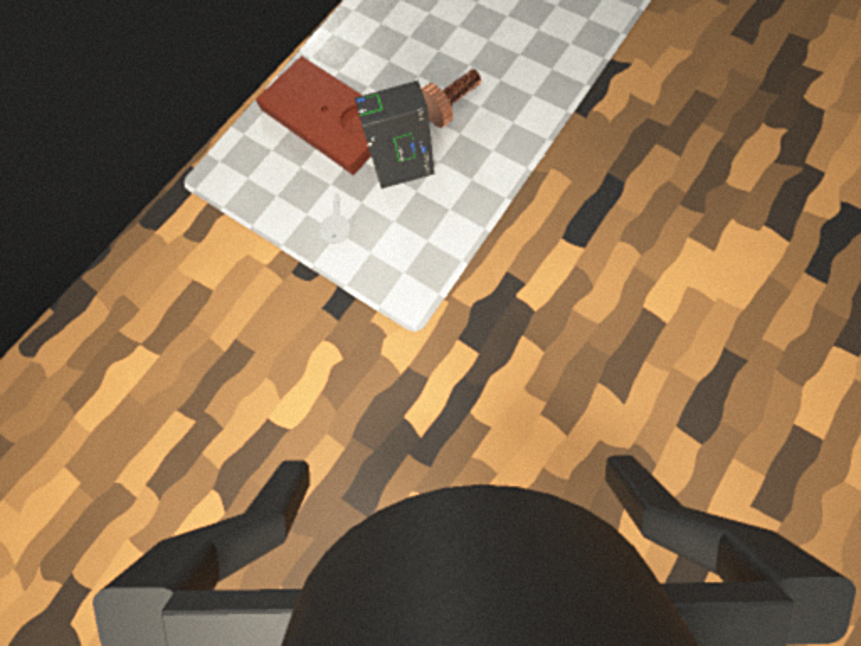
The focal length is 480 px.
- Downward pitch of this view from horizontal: 73°
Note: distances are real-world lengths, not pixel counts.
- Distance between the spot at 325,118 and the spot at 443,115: 11.2 cm
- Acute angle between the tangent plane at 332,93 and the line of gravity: 90°
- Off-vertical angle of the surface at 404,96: 90°
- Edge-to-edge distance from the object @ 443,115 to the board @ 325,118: 2.7 cm
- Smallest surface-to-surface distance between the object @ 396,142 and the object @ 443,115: 2.3 cm
